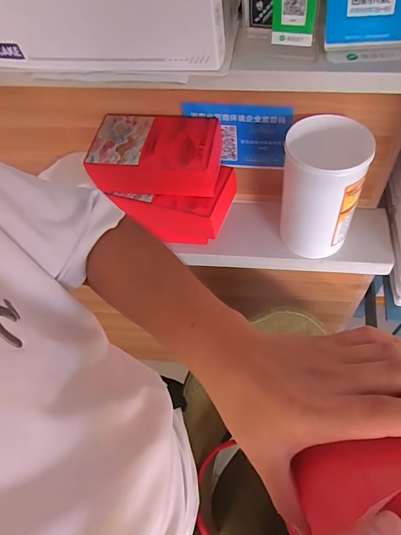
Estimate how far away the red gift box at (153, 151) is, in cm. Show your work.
Edge pixels: (87, 152), (220, 157)
Real size ≈ 21.7 cm
Size in pixels = √((220 − 87)² + (157 − 152)²) = 133 px
Focal length ≈ 340 px
Distance from the camera = focal length × real size ÷ size in pixels = 340 × 21.7 ÷ 133 = 55.5 cm
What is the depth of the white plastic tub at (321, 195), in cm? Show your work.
Edge pixels: (343, 116), (295, 254)
Real size ≈ 25.1 cm
Size in pixels = √((343 − 295)² + (254 − 116)²) = 146 px
Distance from the camera = focal length × real size ÷ size in pixels = 340 × 25.1 ÷ 146 = 58.5 cm
